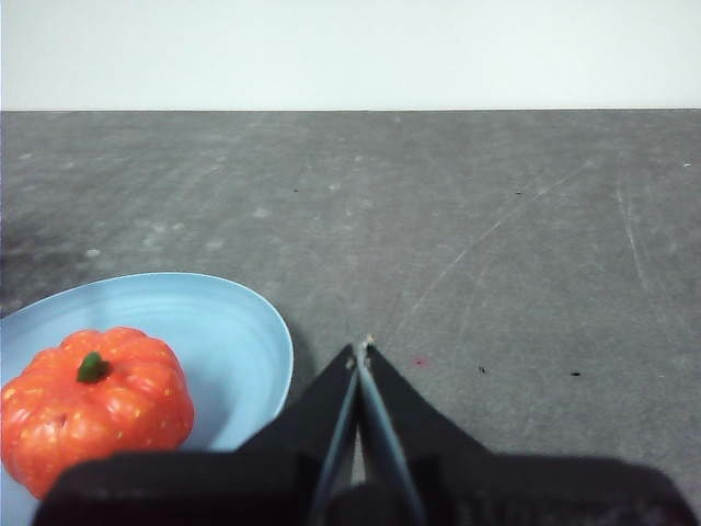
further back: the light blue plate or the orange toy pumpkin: light blue plate
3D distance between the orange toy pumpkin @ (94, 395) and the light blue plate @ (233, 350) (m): 0.104
